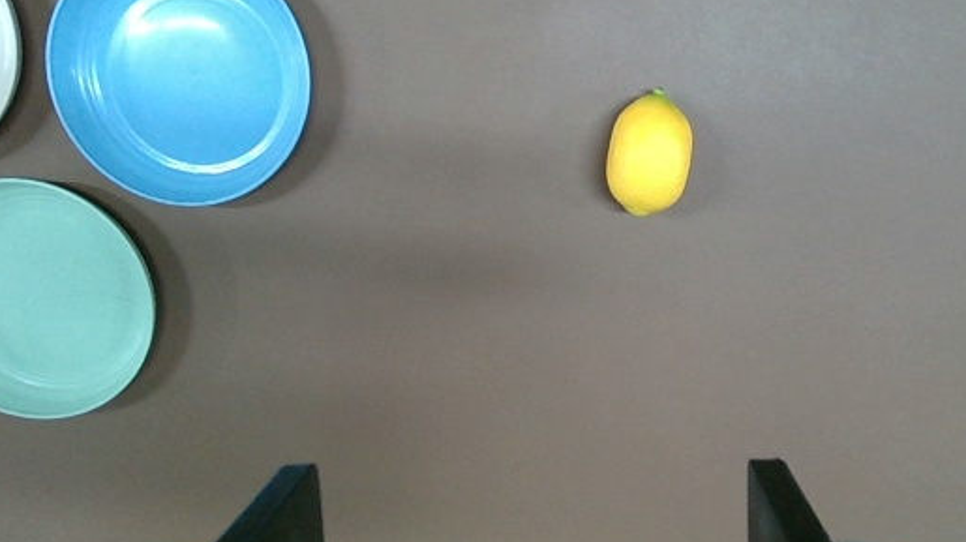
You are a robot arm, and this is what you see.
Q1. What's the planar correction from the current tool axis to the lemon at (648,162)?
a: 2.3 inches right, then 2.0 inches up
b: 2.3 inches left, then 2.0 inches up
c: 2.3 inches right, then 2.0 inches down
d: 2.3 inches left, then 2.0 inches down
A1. a: 2.3 inches right, then 2.0 inches up

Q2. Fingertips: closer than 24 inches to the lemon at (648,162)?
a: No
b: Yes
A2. b: Yes

